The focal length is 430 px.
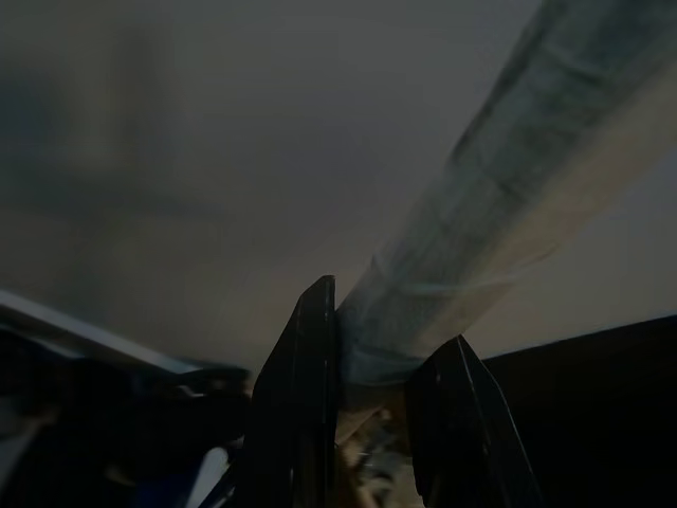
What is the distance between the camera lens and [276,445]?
0.201ft

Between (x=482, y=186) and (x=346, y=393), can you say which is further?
(x=346, y=393)

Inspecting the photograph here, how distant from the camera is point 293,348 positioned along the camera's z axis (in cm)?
7.2

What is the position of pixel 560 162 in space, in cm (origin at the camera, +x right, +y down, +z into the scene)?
(2.9, -1.2, 5.5)

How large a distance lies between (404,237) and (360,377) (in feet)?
0.095

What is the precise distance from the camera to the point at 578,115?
5.3 cm

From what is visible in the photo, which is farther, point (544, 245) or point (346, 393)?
point (346, 393)

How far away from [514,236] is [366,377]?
37 millimetres

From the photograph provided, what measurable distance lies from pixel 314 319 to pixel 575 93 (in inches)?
2.08

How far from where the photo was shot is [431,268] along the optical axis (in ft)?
0.204

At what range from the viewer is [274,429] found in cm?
6.3

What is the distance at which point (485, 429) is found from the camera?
0.213 feet

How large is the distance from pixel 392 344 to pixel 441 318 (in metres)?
0.010

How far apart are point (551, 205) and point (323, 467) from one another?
2.02 inches

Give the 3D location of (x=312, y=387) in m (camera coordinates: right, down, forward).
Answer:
(-0.004, 0.021, 0.066)

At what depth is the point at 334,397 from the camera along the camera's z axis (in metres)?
0.072

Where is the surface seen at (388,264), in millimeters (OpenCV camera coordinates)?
(8, 1, 68)

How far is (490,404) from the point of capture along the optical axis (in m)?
0.068

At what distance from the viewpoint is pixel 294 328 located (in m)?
0.077

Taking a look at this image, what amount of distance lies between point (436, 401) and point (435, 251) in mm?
26

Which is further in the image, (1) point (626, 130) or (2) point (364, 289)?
(2) point (364, 289)
